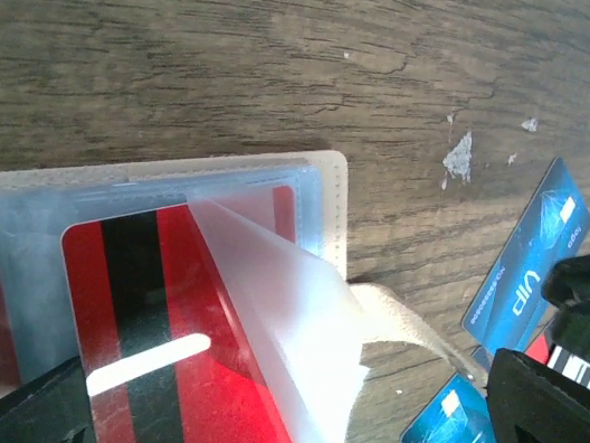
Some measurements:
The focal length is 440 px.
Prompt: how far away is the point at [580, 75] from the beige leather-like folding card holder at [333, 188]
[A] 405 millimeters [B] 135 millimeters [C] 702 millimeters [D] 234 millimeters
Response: [B]

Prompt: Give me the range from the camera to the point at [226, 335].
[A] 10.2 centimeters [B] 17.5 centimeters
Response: [A]

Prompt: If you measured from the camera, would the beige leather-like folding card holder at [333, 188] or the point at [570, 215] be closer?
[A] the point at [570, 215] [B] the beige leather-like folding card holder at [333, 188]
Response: [B]

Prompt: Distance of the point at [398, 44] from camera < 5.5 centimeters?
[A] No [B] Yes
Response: [A]

